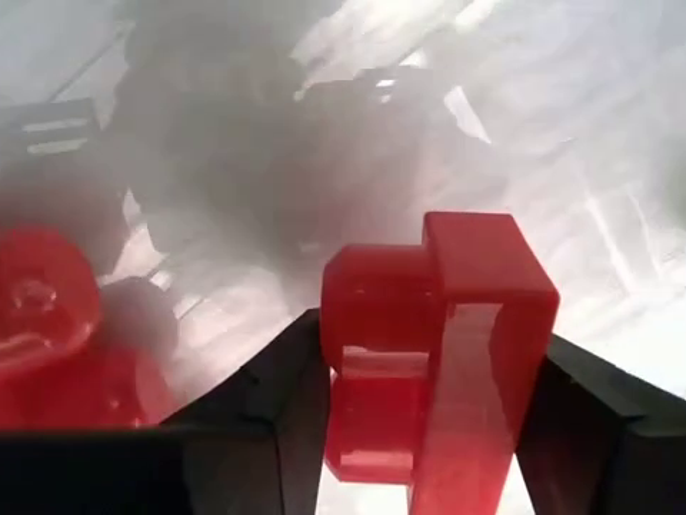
- the point at (189, 259) depth value: 0.130 metres.
- camera distance the point at (606, 315) minus the point at (628, 179): 0.031 metres.
- d(the point at (150, 123), the point at (376, 47)): 0.057 metres.
